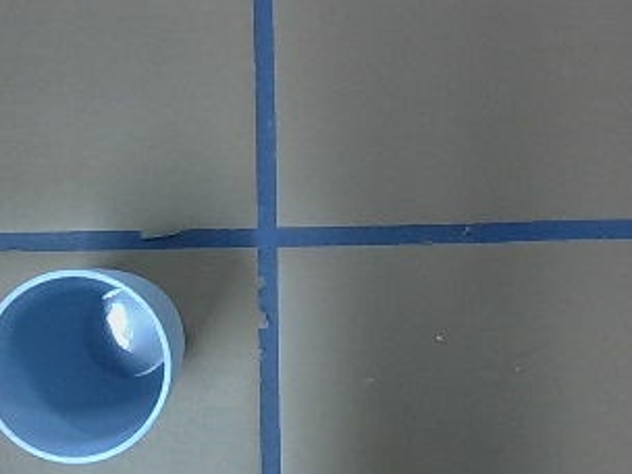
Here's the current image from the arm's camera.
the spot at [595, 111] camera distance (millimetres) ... 483
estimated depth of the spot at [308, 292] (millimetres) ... 488
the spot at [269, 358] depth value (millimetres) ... 490
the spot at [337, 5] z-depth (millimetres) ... 483
